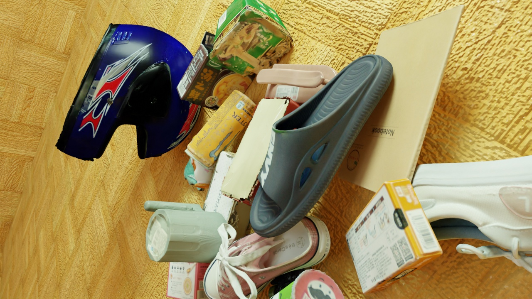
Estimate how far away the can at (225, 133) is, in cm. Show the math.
Edges: (248, 97), (195, 159)
Real size parallel to the image plane ≈ 14.7 cm
Size in the image = √((248 - 195)² + (159 - 97)²) = 82 px
Focal length ≈ 380 px
Depth = focal length × real size / size in the image = 380 × 14.7 / 82 = 68.1 cm
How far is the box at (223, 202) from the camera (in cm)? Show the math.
Edges: (219, 154), (244, 236)
Real size parallel to the image plane ≈ 14.9 cm
Size in the image = √((244 - 219)² + (236 - 154)²) = 86 px
Depth = focal length × real size / size in the image = 380 × 14.9 / 86 = 65.8 cm
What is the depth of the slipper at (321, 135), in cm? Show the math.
Edges: (366, 54), (257, 234)
Real size parallel to the image plane ≈ 26.0 cm
Size in the image = √((366 - 257)² + (234 - 54)²) = 210 px
Depth = focal length × real size / size in the image = 380 × 26.0 / 210 = 47.0 cm
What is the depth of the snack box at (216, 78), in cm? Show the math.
Edges: (214, 34), (180, 98)
Real size parallel to the image plane ≈ 13.7 cm
Size in the image = √((214 - 180)² + (98 - 34)²) = 72 px
Depth = focal length × real size / size in the image = 380 × 13.7 / 72 = 72.3 cm
